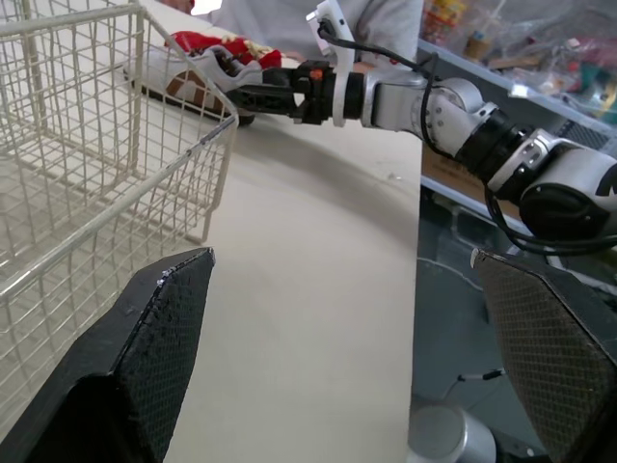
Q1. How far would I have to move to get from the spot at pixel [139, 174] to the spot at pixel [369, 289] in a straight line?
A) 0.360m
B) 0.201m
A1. B) 0.201m

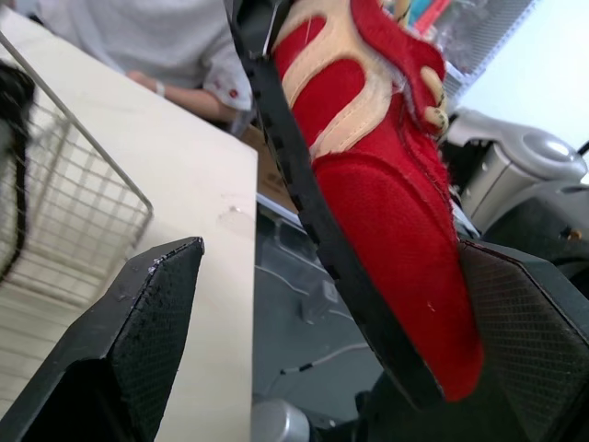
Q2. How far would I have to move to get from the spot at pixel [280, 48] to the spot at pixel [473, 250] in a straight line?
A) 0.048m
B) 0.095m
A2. B) 0.095m

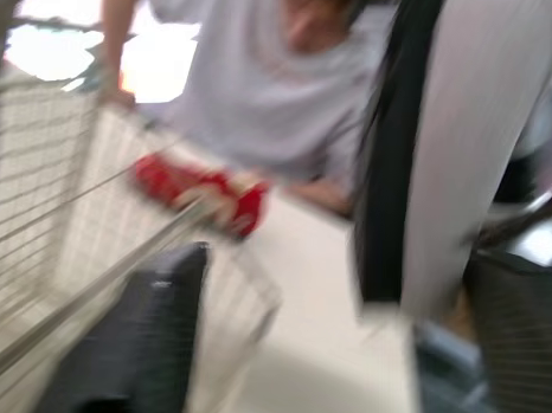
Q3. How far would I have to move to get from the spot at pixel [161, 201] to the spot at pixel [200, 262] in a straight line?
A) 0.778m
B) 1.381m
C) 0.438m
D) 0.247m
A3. C) 0.438m

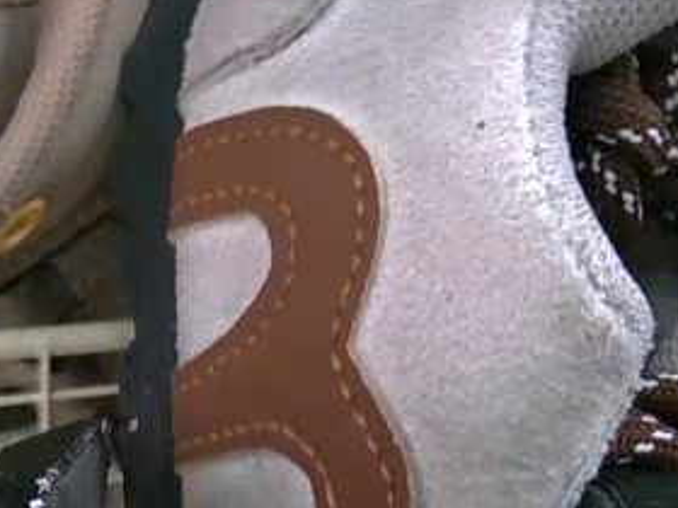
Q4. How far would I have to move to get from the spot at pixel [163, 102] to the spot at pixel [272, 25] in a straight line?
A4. 0.018m

